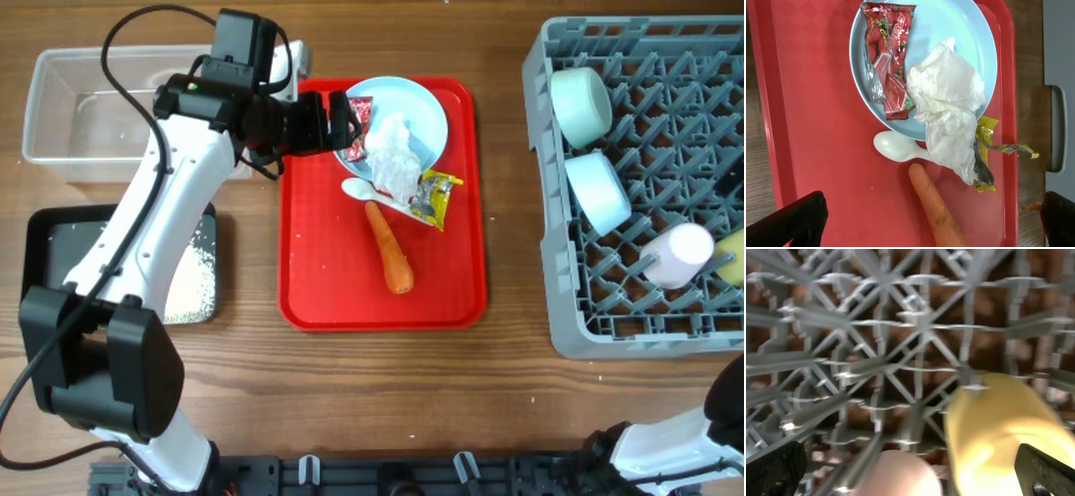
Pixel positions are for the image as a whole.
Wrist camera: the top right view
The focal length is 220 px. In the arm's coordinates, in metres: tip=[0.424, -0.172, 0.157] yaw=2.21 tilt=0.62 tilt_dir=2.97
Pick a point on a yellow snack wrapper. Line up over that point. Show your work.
Yellow snack wrapper: pixel (991, 147)
Going straight down, the gripper lands at: (864, 148)
Error right in the image: about 0.143 m
Error up in the image: about -0.003 m
Image right, in the arm's axes = (cos(yaw), sin(yaw)) = (cos(2.21), sin(2.21)) = (-0.597, 0.803)
Image up, in the arm's axes = (-sin(yaw), cos(yaw)) = (-0.803, -0.597)
Move = error right * image right + error up * image up = 0.143 * (-0.597, 0.803) + (-0.003) * (-0.803, -0.597) = (-0.083, 0.117) m
New position = tip + move = (0.424, -0.172) + (-0.083, 0.117) = (0.341, -0.055) m
Length of the move = sqrt((-0.083)^2 + 0.117^2) = 0.143 m
Lined up already (within 0.02 m)? 0.143 >= 0.02, so no
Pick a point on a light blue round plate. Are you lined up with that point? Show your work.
Light blue round plate: pixel (984, 41)
Going straight down, the gripper lands at: (864, 148)
Error right in the image: about 0.149 m
Error up in the image: about 0.133 m
Image right, in the arm's axes = (cos(yaw), sin(yaw)) = (cos(2.21), sin(2.21)) = (-0.597, 0.803)
Image up, in the arm's axes = (-sin(yaw), cos(yaw)) = (-0.803, -0.597)
Move = error right * image right + error up * image up = 0.149 * (-0.597, 0.803) + 0.133 * (-0.803, -0.597) = (-0.196, 0.040) m
New position = tip + move = (0.424, -0.172) + (-0.196, 0.040) = (0.228, -0.132) m
Length of the move = sqrt((-0.196)^2 + 0.040^2) = 0.200 m
Lined up (within 0.02 m)? 0.200 >= 0.02, so no
